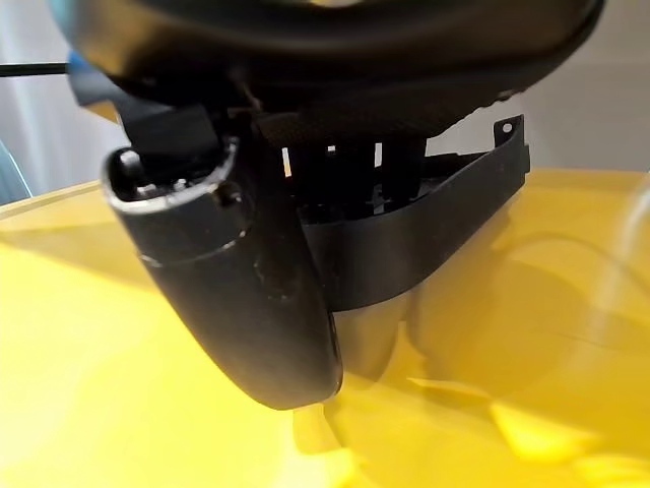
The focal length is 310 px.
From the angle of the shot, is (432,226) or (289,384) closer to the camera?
(289,384)

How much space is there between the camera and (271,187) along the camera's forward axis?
2.38 inches

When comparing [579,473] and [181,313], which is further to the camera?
[579,473]

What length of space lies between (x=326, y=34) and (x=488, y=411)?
13.3 cm

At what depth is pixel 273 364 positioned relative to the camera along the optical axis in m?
0.066

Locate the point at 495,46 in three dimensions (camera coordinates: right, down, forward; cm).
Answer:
(2.8, -3.4, 4.9)

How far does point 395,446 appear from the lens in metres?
0.108

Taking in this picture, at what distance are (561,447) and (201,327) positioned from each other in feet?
0.421

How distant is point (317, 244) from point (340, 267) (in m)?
0.011

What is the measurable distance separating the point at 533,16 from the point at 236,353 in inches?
3.01

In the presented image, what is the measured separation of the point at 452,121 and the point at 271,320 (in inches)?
2.46

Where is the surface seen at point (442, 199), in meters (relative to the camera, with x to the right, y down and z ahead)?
(0.048, -0.021, 0.121)

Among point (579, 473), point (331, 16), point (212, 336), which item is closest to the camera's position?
point (331, 16)

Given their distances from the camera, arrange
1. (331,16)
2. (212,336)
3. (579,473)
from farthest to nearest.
(579,473) → (212,336) → (331,16)

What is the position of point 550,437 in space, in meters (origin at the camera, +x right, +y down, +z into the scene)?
(0.082, 0.066, 0.108)

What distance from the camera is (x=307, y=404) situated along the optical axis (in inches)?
3.14

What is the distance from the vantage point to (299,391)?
0.074 m

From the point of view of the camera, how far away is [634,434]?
0.350 feet

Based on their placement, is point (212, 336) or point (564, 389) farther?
point (564, 389)

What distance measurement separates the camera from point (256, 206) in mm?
55

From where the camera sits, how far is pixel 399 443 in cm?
10.8

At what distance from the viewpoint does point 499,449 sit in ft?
0.345

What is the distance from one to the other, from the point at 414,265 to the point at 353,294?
0.026 m
